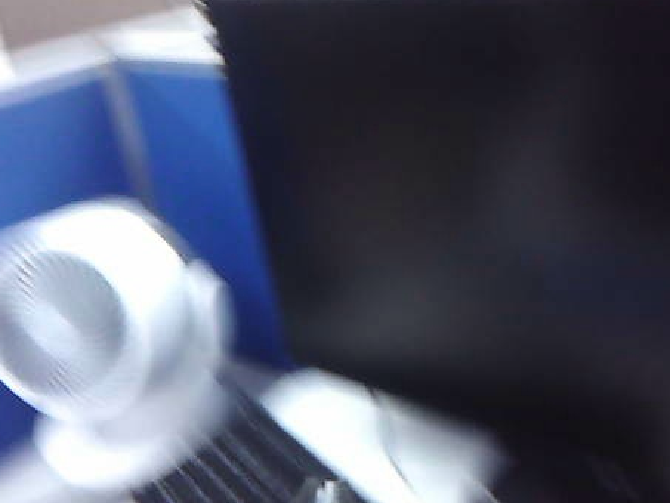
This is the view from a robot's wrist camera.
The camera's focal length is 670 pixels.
Prompt: Can you tell me whether point x=306, y=116 or point x=12, y=74 is closer to the camera?
A. point x=306, y=116
B. point x=12, y=74
Response: A. point x=306, y=116

Prompt: Tell me if point x=298, y=148 is beyond 90 cm from the camera.
A. Yes
B. No
Response: B. No

Prompt: what depth is point x=314, y=144 at
A. 83.1 cm
B. 48.6 cm
C. 16.6 cm
D. 28.4 cm
Response: B. 48.6 cm

Prompt: I want to know how far point x=293, y=160 is from the camera.
A. 83.9 cm
B. 50.8 cm
Response: B. 50.8 cm

Prompt: 86 cm — is point x=658, y=275 closer than that to the camera?
A. Yes
B. No
Response: A. Yes

Prompt: Please estimate how far point x=51, y=429 lies from point x=658, y=275.
A. 72.1 cm
B. 46.0 cm
C. 29.4 cm
Response: A. 72.1 cm

